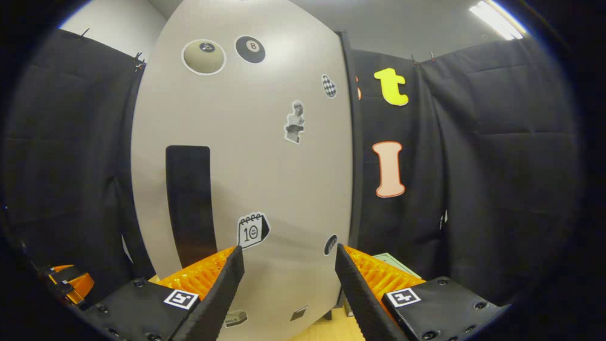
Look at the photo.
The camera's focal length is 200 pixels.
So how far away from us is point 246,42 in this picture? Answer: 17.5 cm
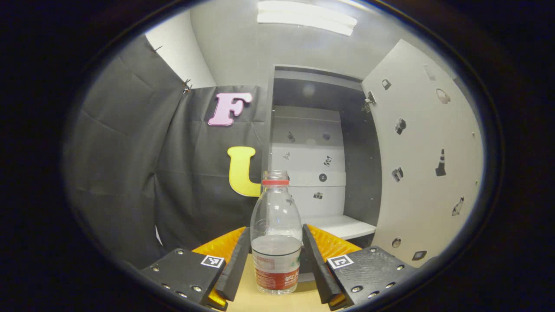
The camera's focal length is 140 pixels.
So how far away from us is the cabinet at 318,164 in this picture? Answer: 63.9 cm
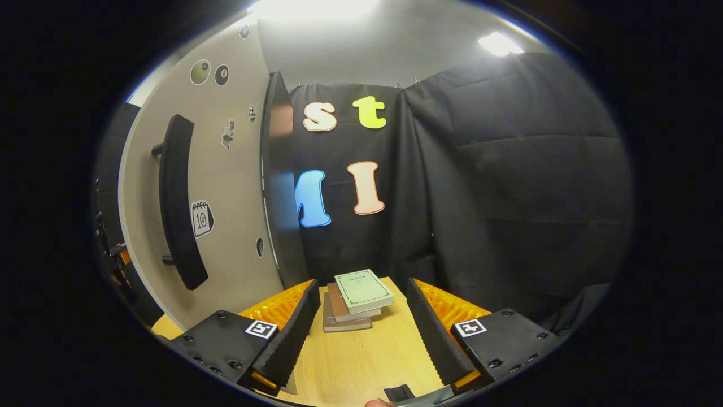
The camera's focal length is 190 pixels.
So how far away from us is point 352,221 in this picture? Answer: 82.6 cm
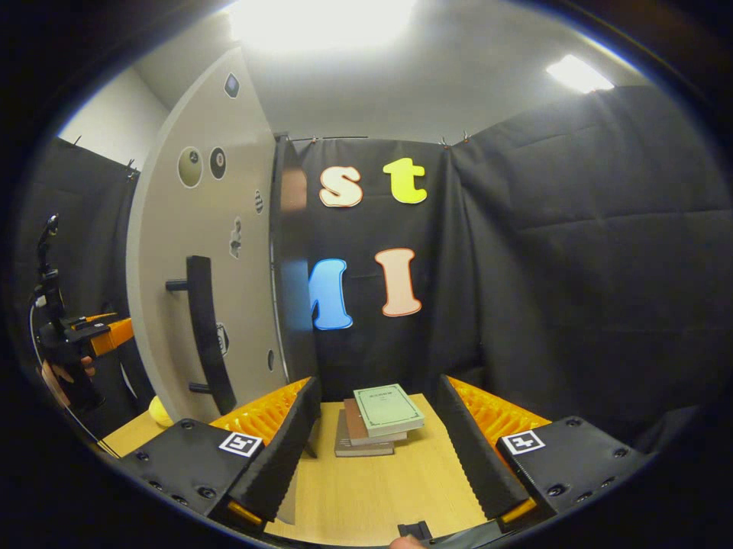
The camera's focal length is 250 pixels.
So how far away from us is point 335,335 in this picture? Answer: 83.9 cm
